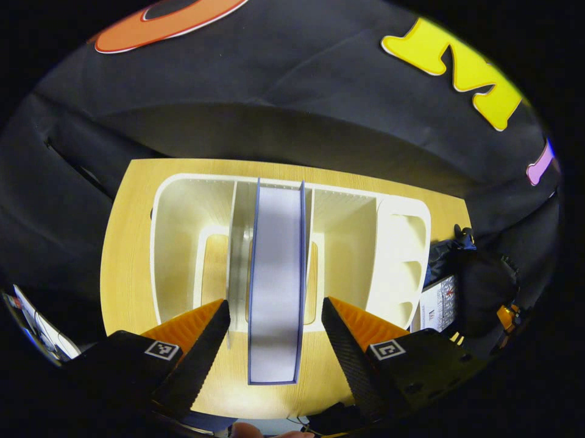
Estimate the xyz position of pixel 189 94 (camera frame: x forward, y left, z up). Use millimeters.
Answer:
(195, 146, 210)

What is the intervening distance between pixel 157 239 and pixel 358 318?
191mm

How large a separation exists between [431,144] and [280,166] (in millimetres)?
338

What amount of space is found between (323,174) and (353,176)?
83 millimetres

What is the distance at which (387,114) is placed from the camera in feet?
0.790

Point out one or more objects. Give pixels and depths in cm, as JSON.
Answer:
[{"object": "wooden table", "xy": [127, 243], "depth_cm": 28.0}, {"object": "white bookshelf", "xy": [172, 201], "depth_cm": 17.9}, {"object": "blue-edged book", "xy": [276, 280], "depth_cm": 10.5}]

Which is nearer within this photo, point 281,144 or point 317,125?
point 317,125

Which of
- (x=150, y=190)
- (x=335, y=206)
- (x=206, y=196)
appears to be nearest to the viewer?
(x=206, y=196)

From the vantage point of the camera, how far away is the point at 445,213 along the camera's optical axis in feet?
1.651

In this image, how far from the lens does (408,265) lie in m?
0.223

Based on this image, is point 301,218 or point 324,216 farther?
point 324,216

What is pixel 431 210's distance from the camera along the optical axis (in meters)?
0.490

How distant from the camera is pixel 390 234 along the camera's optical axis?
21.8cm

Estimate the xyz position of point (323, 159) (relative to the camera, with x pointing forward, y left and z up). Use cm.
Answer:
(39.1, -6.8, 14.5)

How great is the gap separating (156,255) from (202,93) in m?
0.254

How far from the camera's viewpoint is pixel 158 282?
0.498ft

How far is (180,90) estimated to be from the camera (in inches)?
7.17

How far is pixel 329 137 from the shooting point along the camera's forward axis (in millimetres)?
316
